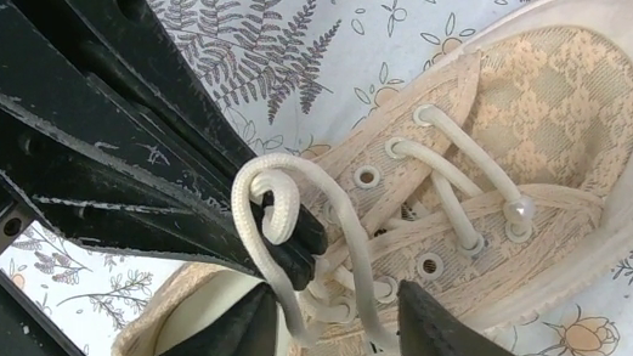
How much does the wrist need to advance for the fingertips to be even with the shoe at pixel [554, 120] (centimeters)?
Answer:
6.6 cm in the pointing direction.
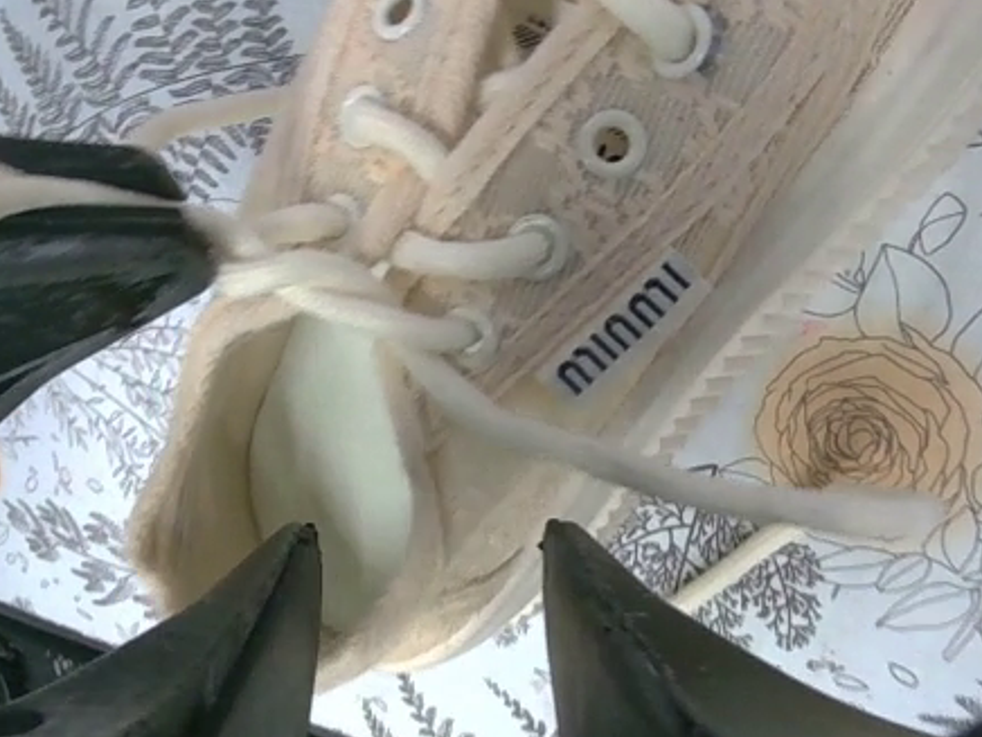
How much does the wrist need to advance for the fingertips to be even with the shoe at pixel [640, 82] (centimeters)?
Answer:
3.2 cm in the pointing direction.
